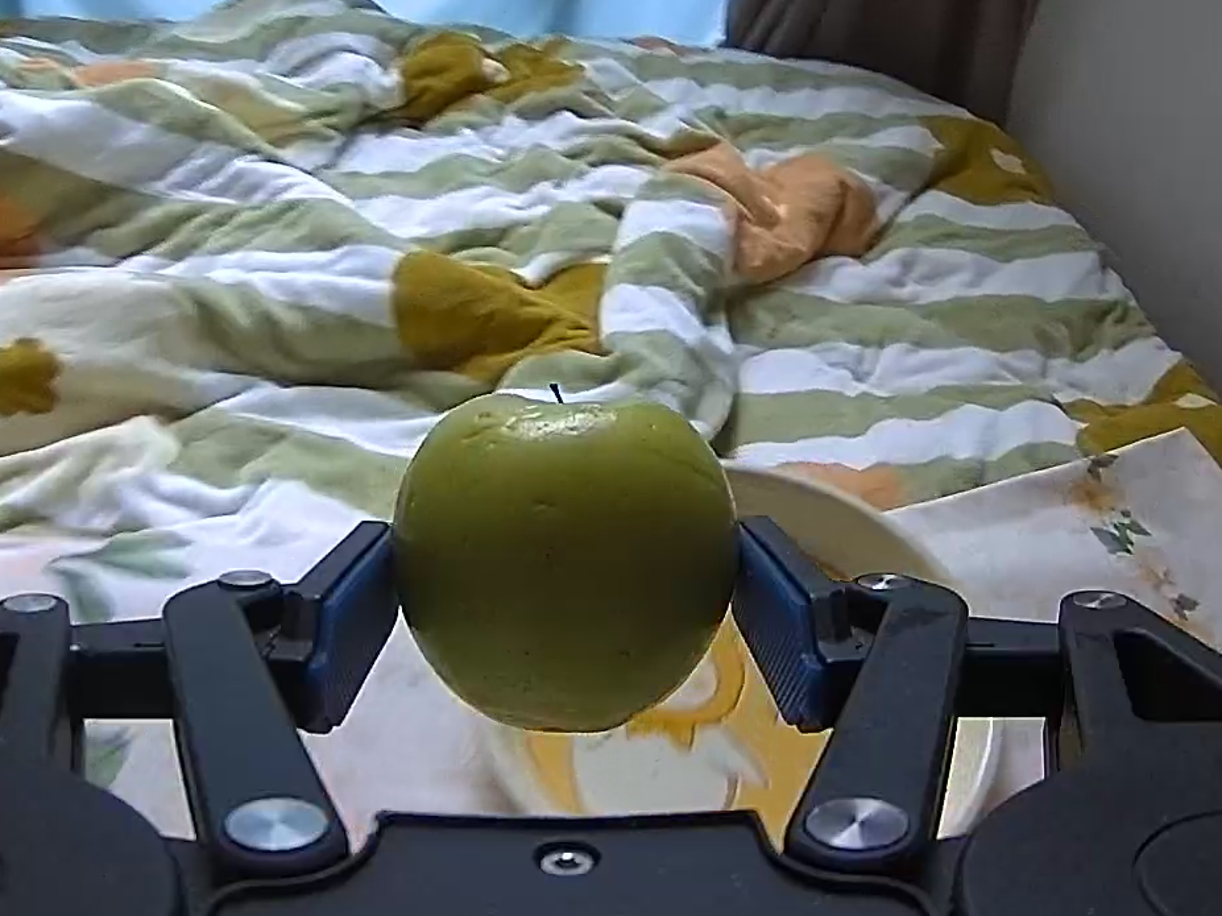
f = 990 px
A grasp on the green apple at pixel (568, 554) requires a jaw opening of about 4.8 centimetres.
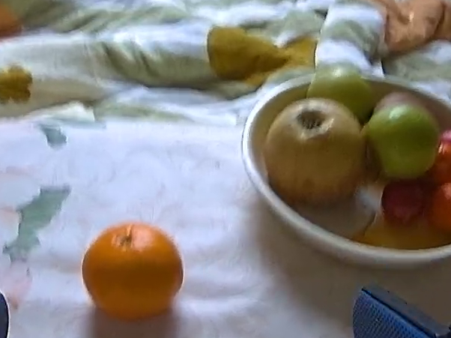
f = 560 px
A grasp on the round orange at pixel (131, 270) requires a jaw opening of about 5.6 centimetres.
